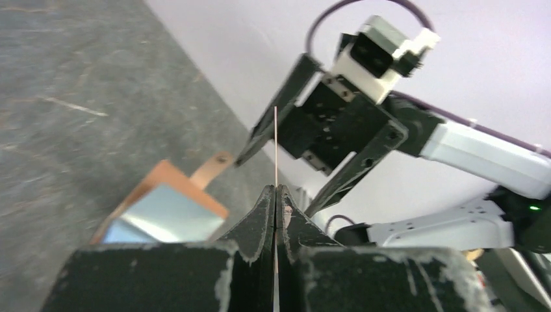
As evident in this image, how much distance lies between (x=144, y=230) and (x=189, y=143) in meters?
0.200

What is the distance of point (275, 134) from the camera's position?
0.832 ft

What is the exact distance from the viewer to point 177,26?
66.2cm

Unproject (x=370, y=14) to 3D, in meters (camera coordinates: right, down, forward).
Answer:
(0.193, -0.305, 0.600)

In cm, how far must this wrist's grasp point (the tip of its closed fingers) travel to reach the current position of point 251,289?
10.0

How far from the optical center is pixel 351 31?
2.023 ft

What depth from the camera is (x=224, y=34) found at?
2.147 feet

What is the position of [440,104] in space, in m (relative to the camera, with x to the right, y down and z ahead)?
(0.372, -0.120, 0.645)

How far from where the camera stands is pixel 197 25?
65.4 centimetres

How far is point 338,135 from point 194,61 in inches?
20.53

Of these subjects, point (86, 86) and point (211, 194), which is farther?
point (211, 194)

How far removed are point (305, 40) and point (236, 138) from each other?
0.892ft

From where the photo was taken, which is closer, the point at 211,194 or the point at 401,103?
the point at 401,103

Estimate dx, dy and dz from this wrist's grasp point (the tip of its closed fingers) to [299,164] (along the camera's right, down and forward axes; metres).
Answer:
(0.055, 0.003, 0.605)

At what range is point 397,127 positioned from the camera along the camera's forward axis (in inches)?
9.99

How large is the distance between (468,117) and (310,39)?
408 mm

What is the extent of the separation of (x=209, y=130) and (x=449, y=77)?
534mm

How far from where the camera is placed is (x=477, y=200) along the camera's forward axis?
43.7 centimetres

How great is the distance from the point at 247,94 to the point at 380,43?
1.632 feet

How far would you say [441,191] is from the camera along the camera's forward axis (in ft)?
2.418

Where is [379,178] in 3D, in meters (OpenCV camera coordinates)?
(0.267, 0.058, 0.750)

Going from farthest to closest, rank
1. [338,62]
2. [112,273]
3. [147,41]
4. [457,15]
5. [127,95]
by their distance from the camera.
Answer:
[457,15], [147,41], [127,95], [338,62], [112,273]

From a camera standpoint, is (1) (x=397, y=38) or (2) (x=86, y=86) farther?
(2) (x=86, y=86)

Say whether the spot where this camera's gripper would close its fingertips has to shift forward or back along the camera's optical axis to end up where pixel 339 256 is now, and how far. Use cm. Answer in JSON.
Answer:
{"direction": "back", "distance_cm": 11.7}

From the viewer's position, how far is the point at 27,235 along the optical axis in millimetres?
219

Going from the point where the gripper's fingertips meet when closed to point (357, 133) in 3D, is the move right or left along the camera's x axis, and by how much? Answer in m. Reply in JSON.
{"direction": "right", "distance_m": 0.078}

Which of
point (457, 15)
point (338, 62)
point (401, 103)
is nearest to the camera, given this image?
point (338, 62)
